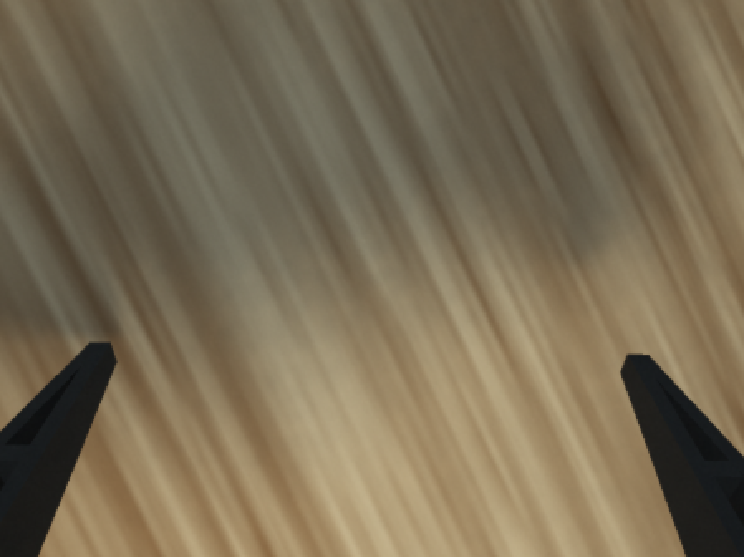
The spot at pixel (698, 38), left or right of the fingertips, and how much?
Right 0.082 metres.
Would you need to slide right to line up with the spot at pixel (140, 58)? True or false?
False.
How far in the gripper's pointing direction does the spot at pixel (698, 38) lie beyond the fingertips?
0.069 metres.
Along the approach direction, how far must the gripper still advance to reach the spot at pixel (140, 58)?
0.044 metres.
